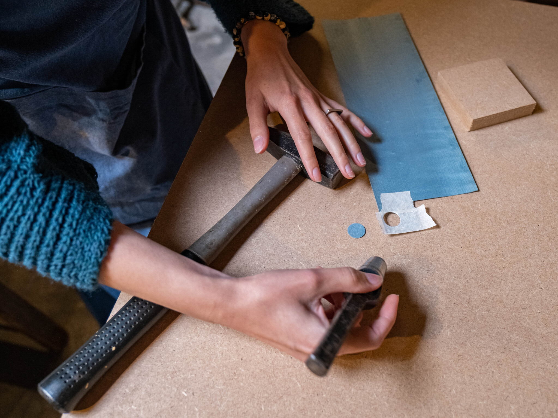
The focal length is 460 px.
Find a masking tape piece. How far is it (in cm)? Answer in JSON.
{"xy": [404, 213], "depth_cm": 40.7}
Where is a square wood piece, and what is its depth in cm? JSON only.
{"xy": [485, 93], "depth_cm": 46.3}
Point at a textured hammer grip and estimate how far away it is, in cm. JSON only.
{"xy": [99, 354], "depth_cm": 32.9}
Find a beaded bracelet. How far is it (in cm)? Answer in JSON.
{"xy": [250, 18], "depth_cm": 49.5}
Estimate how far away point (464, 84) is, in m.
0.47
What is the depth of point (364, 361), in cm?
34.7
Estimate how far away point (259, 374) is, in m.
0.34
